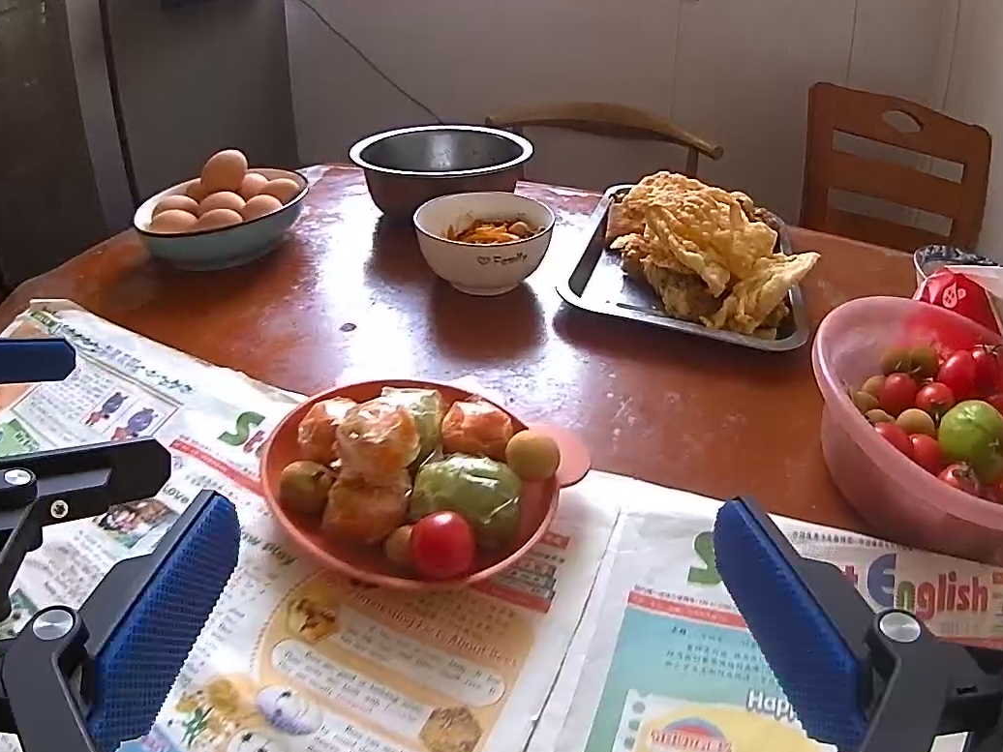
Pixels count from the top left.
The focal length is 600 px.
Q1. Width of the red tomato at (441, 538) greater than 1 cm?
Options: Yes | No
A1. Yes

